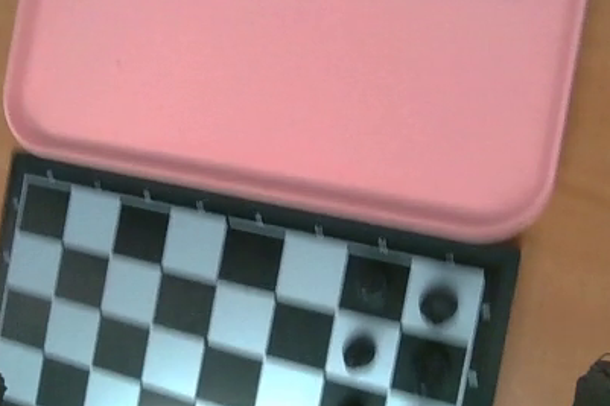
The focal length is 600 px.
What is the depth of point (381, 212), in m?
0.29
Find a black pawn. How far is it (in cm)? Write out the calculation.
Position in the image: (438, 304)
Opposite edges: (438, 286), (438, 324)
Size in pixels = 324 − 286 = 38 px
True size ≈ 1.8 cm
Distance = focal length × true size / size in pixels = 600 × 1.8 / 38 = 28.4 cm
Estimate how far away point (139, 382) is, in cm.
31.9
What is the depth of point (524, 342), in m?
0.28
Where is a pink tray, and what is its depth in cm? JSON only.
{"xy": [367, 66], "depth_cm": 30.6}
